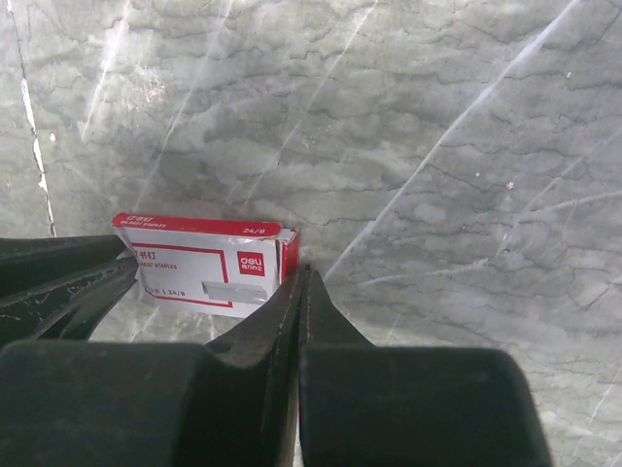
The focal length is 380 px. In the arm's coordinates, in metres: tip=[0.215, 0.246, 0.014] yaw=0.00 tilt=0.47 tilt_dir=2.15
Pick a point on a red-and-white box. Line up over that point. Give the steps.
Red-and-white box: at (224, 268)
Going straight down, the gripper lands at: (306, 276)
Error right in the image ≈ -0.028 m
Error up in the image ≈ 0.006 m
Image right, in the arm's axes = (cos(yaw), sin(yaw)) = (cos(0.00), sin(0.00)) = (1.000, 0.000)
Image up, in the arm's axes = (-sin(yaw), cos(yaw)) = (0.000, 1.000)
Move = error right * image right + error up * image up = -0.028 * (1.000, 0.000) + 0.006 * (0.000, 1.000) = (-0.028, 0.006) m
New position = tip + move = (0.215, 0.246) + (-0.028, 0.006) = (0.187, 0.252) m
Length of the move = sqrt((-0.028)^2 + 0.006^2) = 0.029 m
Already lined up (within 0.02 m)? 0.029 >= 0.02, so no
